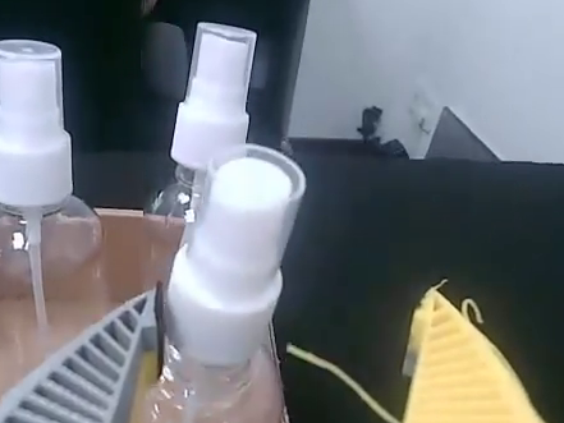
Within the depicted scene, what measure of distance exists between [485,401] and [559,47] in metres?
1.042

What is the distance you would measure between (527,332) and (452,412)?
25.1 centimetres

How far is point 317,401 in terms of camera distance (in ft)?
0.855

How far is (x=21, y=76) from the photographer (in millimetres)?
143

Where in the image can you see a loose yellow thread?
[333,368]

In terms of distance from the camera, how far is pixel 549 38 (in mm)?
1022

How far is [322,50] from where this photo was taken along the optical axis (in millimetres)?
1549

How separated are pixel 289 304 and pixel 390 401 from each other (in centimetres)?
7.2

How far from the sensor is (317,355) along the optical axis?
0.283 metres

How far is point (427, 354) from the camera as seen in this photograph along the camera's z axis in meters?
0.111

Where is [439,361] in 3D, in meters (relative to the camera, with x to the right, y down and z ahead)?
(0.028, 0.027, 0.109)

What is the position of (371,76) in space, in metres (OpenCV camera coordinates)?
(0.231, -0.352, 1.542)

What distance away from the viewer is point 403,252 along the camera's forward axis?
0.367 metres

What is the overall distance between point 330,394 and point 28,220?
0.160m

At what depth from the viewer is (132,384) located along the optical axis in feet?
0.369

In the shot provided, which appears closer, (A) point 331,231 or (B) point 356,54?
(A) point 331,231

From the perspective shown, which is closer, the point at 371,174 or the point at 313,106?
the point at 371,174

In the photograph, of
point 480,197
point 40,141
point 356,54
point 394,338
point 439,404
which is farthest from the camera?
point 356,54
